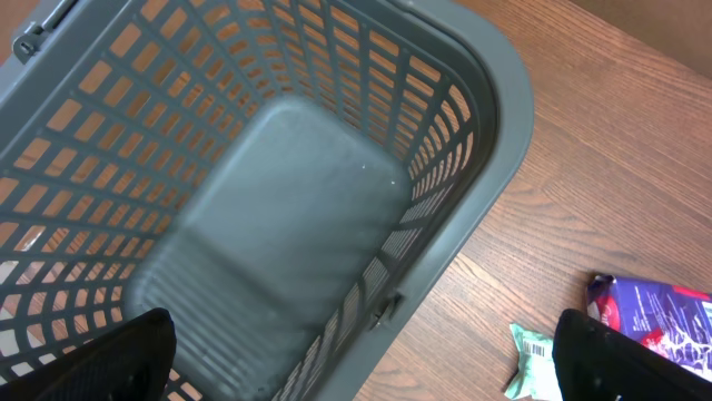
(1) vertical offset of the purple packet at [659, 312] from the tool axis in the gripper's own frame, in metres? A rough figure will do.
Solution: Move the gripper 0.20 metres down.
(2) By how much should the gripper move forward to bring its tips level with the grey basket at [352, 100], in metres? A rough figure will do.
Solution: 0.33 metres ahead.
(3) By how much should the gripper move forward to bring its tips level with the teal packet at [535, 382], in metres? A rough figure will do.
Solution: 0.22 metres ahead.
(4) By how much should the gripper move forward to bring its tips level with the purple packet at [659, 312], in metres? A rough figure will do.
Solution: 0.22 metres ahead.
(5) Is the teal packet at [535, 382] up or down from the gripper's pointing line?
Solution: Move down.
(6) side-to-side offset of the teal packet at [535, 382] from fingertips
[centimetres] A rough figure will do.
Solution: 21 centimetres to the right, approximately.
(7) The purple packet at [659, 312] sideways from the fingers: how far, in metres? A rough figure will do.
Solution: 0.32 metres to the right, roughly.
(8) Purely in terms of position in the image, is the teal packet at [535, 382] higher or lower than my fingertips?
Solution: In the image, the teal packet at [535, 382] appears lower than the fingertips.
